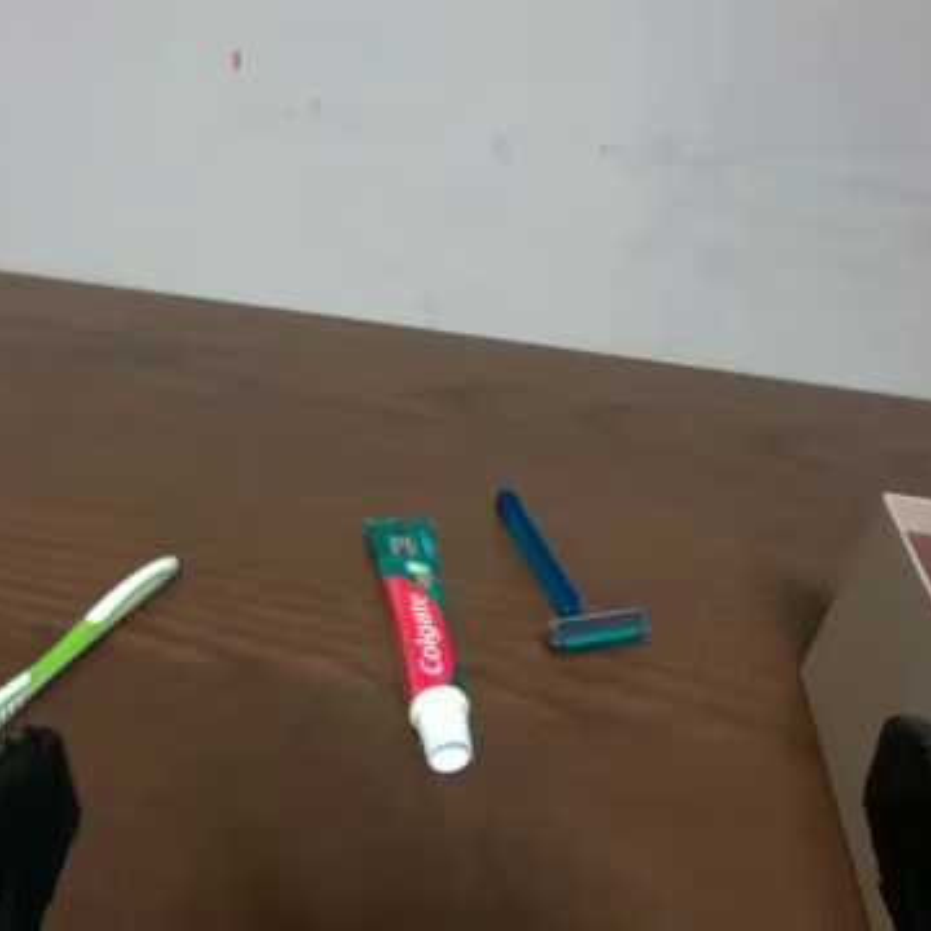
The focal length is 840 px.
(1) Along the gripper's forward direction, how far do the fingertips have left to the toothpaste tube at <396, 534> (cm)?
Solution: That'd be 27.0 centimetres.
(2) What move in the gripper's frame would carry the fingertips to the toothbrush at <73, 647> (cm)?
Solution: Move 14.4 centimetres left, 12.9 centimetres down and 18.5 centimetres forward.
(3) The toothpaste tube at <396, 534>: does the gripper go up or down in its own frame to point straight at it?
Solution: It's down in the gripper's frame.
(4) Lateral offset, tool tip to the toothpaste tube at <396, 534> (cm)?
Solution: Maybe 2.6 centimetres left.
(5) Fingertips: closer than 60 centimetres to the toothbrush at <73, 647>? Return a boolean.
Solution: True
